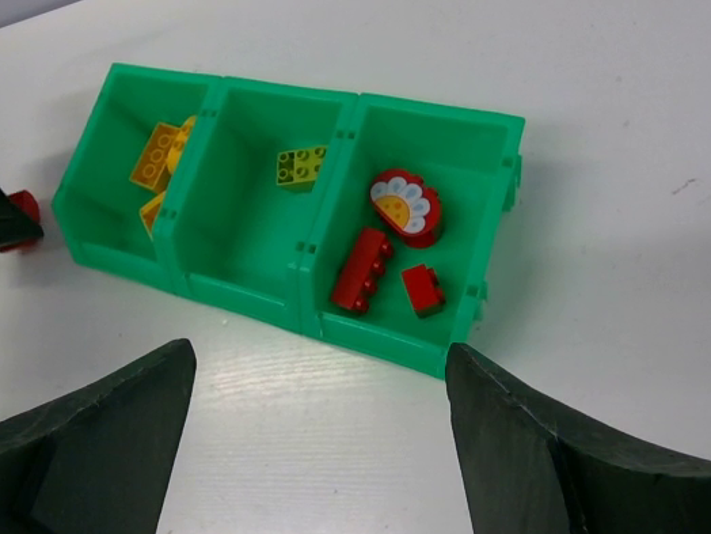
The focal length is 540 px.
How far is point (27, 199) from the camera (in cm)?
52.9
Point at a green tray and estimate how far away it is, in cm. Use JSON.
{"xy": [254, 249], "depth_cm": 47.0}
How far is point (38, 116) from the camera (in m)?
0.598
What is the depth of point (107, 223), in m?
0.497
